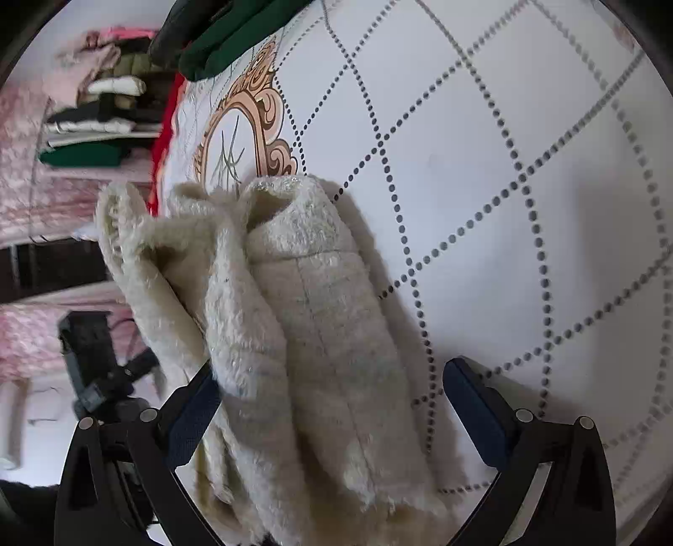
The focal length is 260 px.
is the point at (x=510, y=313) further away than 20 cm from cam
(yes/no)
no
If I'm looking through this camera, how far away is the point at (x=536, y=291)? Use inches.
approximately 2.8 in
